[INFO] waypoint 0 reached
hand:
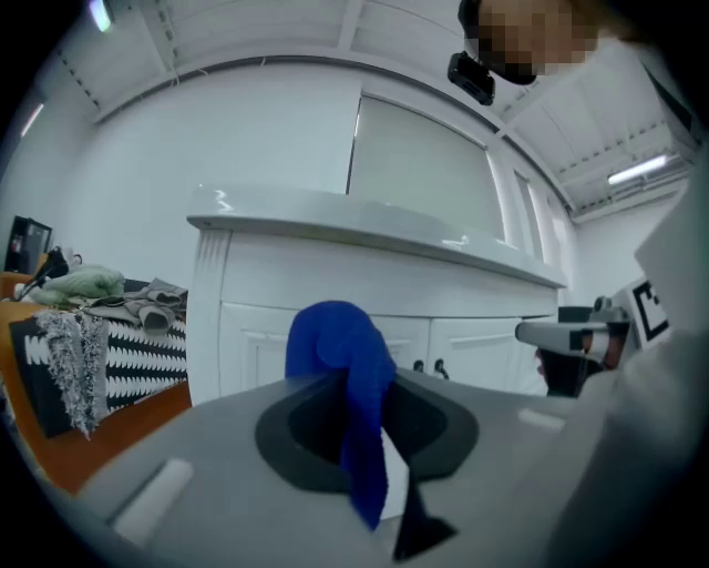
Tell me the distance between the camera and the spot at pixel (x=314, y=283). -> about 20 cm
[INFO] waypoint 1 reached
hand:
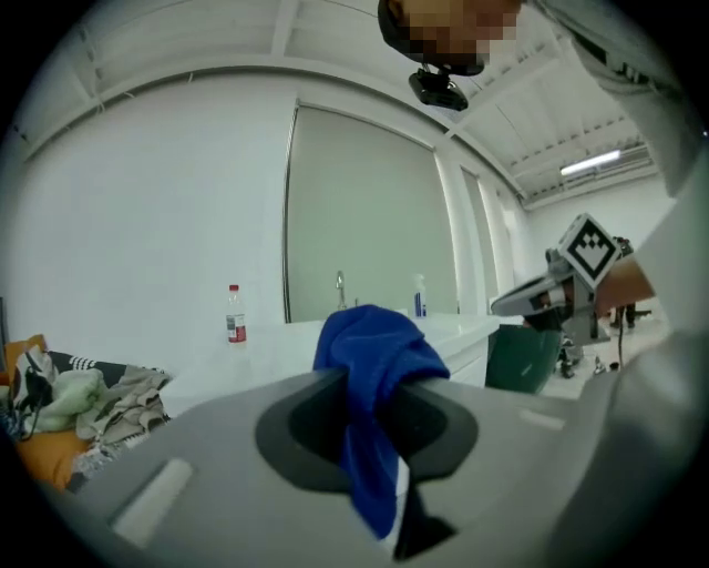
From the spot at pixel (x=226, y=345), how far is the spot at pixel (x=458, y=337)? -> about 73 cm
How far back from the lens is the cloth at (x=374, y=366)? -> about 9 cm
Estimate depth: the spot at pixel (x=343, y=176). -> about 107 cm
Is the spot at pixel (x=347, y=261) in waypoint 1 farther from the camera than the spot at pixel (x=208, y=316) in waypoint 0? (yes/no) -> yes
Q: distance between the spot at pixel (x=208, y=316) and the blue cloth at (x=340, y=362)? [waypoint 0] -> about 18 cm
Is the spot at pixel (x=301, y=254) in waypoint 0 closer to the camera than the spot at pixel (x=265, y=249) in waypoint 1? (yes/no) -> yes
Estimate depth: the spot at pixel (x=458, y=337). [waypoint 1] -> about 43 cm
